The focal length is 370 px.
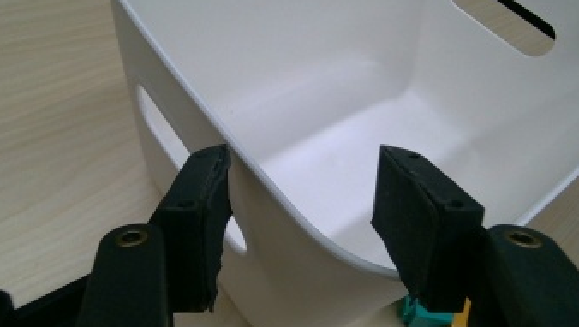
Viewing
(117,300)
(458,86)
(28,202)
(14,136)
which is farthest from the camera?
(458,86)

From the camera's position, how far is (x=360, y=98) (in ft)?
1.087

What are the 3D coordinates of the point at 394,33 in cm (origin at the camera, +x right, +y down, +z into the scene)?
(9.1, -11.3, 32.4)

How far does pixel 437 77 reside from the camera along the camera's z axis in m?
0.322

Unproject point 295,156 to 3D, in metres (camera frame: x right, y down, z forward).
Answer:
(0.004, -0.005, 0.283)

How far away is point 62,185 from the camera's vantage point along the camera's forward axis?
0.768 feet

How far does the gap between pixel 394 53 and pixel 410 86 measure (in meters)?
0.033

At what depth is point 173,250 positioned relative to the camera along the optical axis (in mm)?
74

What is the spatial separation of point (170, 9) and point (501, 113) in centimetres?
25.3

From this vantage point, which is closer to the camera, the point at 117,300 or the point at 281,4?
the point at 117,300

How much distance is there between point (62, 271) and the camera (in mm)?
207

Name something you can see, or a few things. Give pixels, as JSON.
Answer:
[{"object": "teal brick", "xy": [423, 317]}]

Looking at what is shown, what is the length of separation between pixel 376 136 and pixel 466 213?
0.808 feet

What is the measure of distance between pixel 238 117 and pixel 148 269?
23.7 centimetres

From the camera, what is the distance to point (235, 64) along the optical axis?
26.9cm

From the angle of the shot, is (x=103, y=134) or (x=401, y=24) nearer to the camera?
(x=103, y=134)

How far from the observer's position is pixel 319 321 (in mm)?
145

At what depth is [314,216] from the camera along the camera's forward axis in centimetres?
25.9
